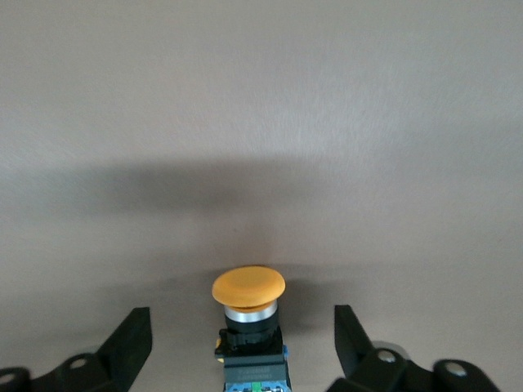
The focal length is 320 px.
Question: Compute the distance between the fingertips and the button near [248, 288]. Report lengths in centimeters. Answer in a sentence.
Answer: The straight-line distance between the gripper tips and the button near [248, 288] is 1.2 centimetres.

